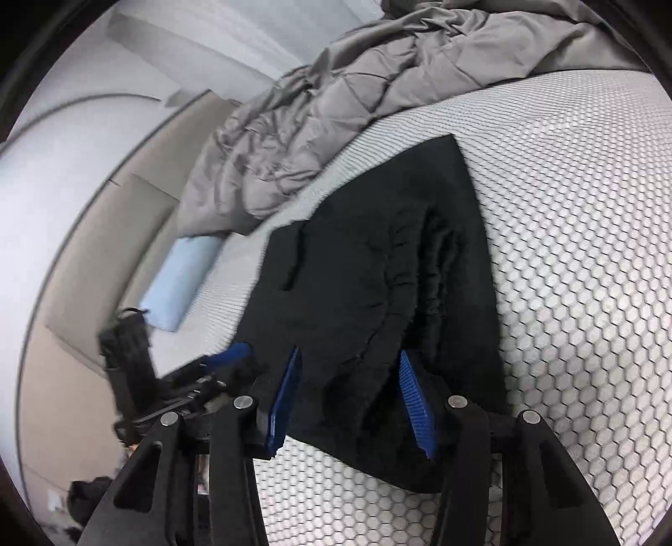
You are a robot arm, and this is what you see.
For this image, determine the depth of the gathered waistband at pixel [423, 268]. I need it in inches. Roughly is fine. Digits only.
6
Distance of the point at [169, 271] from the lens? I need it in inches. Roughly is fine. Digits only.
33
Determine the distance from the point at [195, 231] to the gathered waistband at pixel [423, 268]. I need it in inches. Roughly is fine. Digits only.
38
Who's farther from the camera here, the point at [526, 311] or the point at [245, 80]?
point at [245, 80]
Work out how far the point at [451, 203] is from the camera's viewpoint. I need it in inches. Roughly is fine. Digits only.
7
Which is closer to the camera if you compare the point at [412, 227] and the point at [176, 418]?
point at [176, 418]
So how far away from us is the point at [195, 231] in this picture? I need it in inches. Roughly is fine. Digits only.
34
